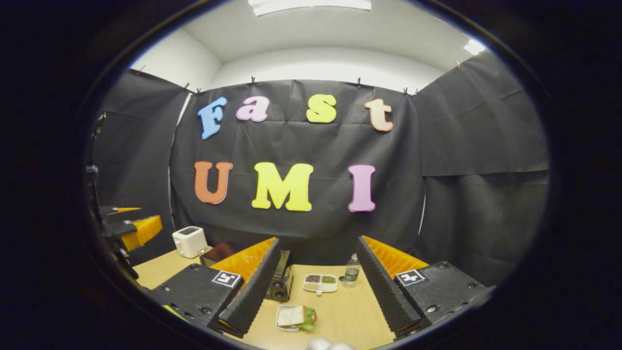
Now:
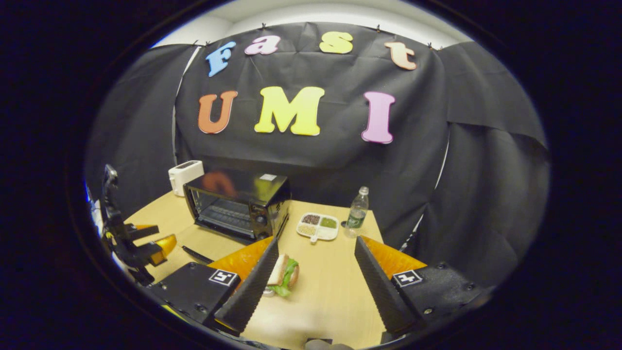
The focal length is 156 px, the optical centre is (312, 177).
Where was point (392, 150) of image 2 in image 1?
[375, 214]
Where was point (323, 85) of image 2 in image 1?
[312, 161]
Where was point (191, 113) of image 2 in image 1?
[187, 176]
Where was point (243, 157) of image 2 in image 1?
[243, 229]
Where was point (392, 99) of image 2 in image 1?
[373, 169]
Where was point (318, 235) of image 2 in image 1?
[322, 289]
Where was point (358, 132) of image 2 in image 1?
[345, 205]
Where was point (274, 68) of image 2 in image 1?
[266, 140]
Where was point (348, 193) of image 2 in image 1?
[341, 254]
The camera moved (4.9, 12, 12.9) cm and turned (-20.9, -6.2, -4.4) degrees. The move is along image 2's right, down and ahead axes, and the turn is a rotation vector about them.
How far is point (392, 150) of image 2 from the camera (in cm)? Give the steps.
Same point in image 1: (375, 214)
Lens distortion: too large to triangulate
Estimated depth ≈ 67.7 cm
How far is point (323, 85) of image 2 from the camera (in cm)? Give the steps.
Same point in image 1: (312, 161)
Lens distortion: too large to triangulate
Estimated depth ≈ 63.6 cm
